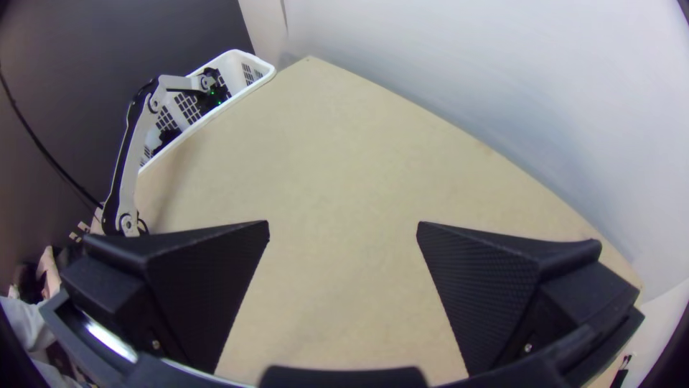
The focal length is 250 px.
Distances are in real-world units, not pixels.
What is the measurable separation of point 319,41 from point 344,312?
905 millimetres

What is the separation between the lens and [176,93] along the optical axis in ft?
2.60

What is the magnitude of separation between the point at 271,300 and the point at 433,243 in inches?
12.77

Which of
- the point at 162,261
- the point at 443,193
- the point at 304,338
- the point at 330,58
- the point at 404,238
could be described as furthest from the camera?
the point at 330,58

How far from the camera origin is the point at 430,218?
0.38m

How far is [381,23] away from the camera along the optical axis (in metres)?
0.61

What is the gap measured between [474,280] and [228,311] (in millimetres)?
82

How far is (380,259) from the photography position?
13.81 inches

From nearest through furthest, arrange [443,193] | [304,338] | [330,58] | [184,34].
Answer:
[304,338], [443,193], [330,58], [184,34]

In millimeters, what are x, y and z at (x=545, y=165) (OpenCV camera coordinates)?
(501, 2, 464)

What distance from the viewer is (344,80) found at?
636 mm

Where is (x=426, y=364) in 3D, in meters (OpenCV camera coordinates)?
(0.113, 0.275, 0.242)

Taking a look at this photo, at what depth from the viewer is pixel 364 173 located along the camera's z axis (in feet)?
1.47

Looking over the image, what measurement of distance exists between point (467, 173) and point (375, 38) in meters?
0.49

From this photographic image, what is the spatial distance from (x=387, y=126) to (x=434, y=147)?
10.9 centimetres

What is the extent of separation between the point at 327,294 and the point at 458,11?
23.84 inches

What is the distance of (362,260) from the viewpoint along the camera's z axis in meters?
0.35

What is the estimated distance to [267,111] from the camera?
59.2cm

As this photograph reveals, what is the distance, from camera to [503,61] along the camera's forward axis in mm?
421

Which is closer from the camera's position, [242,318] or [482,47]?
[242,318]

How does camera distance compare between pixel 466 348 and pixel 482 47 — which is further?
pixel 482 47

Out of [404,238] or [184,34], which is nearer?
[404,238]

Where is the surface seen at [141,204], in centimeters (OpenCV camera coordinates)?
(-50.7, 9.9, 45.4)
